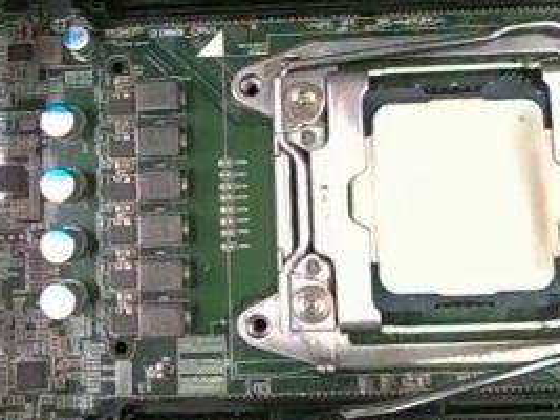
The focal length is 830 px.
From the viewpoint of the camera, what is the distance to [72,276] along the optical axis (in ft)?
0.644

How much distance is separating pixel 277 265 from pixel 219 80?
4.6 centimetres

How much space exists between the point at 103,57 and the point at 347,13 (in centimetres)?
6.0

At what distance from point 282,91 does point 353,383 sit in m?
0.068

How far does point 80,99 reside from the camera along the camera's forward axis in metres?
0.198

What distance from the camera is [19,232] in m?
0.197

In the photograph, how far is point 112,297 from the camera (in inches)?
7.72

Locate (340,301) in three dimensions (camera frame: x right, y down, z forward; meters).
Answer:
(0.013, 0.020, 0.188)

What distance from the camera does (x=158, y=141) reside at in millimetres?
191

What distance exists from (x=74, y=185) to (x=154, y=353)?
43 mm

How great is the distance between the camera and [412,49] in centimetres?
19.0

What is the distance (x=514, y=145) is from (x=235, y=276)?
70 millimetres

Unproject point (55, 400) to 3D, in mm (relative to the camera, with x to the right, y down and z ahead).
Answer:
(-52, 44, 196)

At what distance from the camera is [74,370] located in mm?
196

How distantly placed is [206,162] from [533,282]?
7.9 cm

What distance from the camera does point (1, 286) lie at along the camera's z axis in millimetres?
197

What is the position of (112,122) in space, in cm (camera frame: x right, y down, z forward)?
(-4.0, -2.1, 19.7)

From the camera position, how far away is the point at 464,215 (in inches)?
7.33
